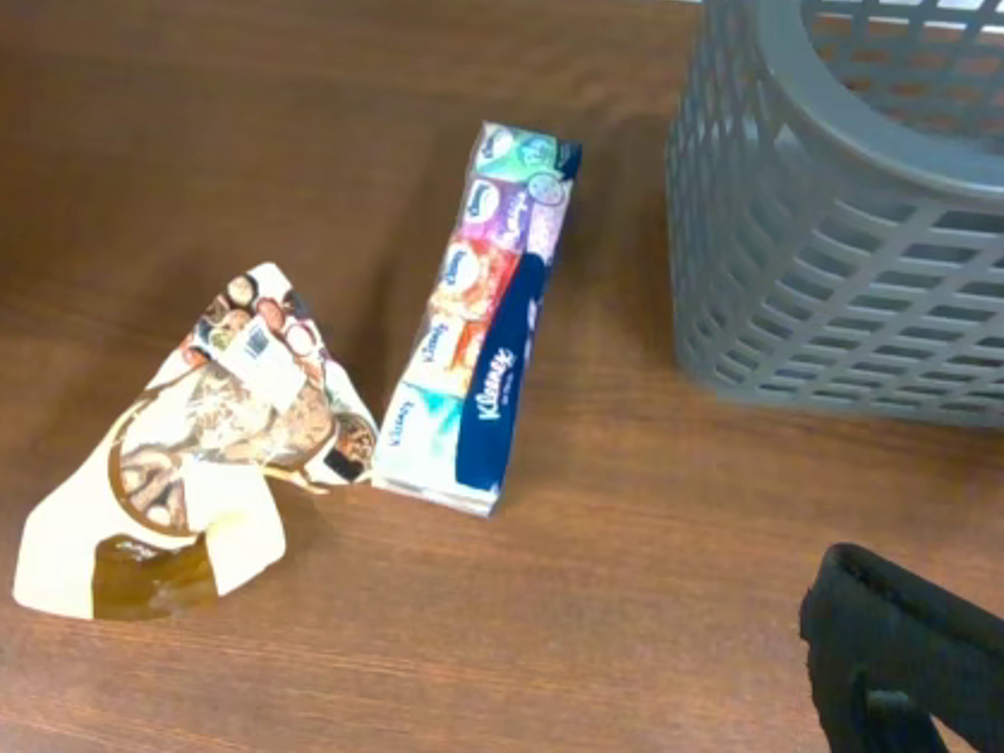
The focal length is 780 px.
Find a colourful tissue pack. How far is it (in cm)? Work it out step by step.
Location: (449, 420)
Edge pixels: (430, 302), (532, 330)
Span in the image = sqrt((532 - 430)^2 + (330 - 302)^2) = 106 px
Actual span ≈ 6.4 cm
Distance from the camera = focal length * actual span / span in the image = 780 * 6.4 / 106 = 47.1 cm
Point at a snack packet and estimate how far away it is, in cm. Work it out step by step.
Location: (152, 535)
Edge pixels: (92, 617), (323, 348)
Span in the image = sqrt((323 - 92)^2 + (617 - 348)^2) = 355 px
Actual span ≈ 19.1 cm
Distance from the camera = focal length * actual span / span in the image = 780 * 19.1 / 355 = 42.0 cm
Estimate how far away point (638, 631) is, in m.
0.440
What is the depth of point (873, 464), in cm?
48.8
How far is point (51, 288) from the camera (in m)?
0.550
